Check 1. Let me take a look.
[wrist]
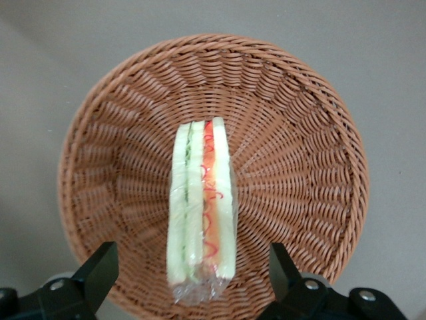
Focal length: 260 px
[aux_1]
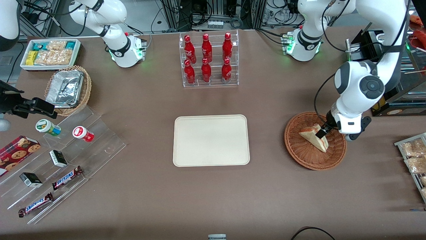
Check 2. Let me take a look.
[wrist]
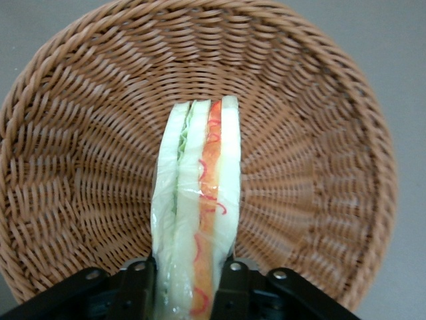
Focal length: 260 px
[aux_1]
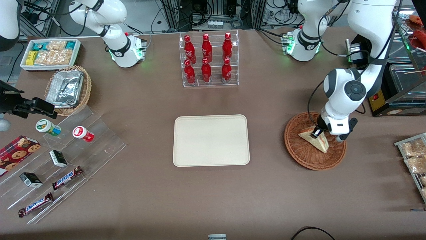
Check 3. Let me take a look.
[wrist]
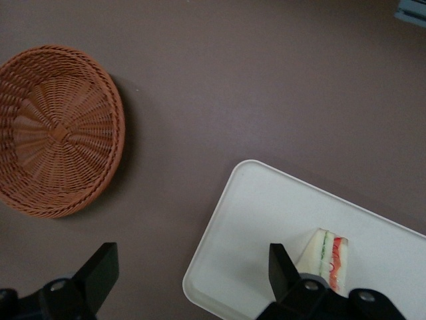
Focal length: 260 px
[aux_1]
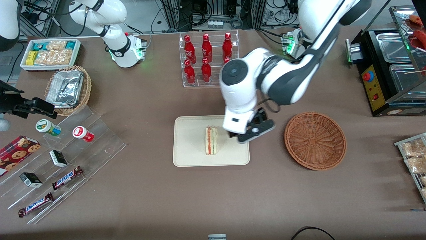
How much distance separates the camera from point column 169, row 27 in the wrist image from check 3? 46.4 cm, roughly.
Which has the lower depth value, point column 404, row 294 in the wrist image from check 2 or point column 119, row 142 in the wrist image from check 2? That would be point column 119, row 142 in the wrist image from check 2.
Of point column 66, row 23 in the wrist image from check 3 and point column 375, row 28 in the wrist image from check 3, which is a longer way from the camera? Point column 66, row 23 in the wrist image from check 3.
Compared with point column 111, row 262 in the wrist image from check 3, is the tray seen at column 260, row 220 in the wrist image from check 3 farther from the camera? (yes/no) yes
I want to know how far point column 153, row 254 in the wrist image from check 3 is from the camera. The camera is 45.8 cm from point column 153, row 254 in the wrist image from check 3.
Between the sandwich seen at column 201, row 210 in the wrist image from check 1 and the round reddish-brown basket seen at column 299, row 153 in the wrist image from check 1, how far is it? Approximately 14.0 cm.
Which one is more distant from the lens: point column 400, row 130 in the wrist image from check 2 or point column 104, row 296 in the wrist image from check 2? Point column 400, row 130 in the wrist image from check 2 lies farther out.
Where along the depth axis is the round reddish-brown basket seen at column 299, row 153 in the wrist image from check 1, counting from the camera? I'd say 27.7 cm.
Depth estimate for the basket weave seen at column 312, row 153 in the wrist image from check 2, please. I'd estimate 22.8 cm.
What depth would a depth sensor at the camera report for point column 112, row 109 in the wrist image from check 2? Approximately 21.7 cm.
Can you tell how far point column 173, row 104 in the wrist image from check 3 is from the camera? That's 45.9 cm.
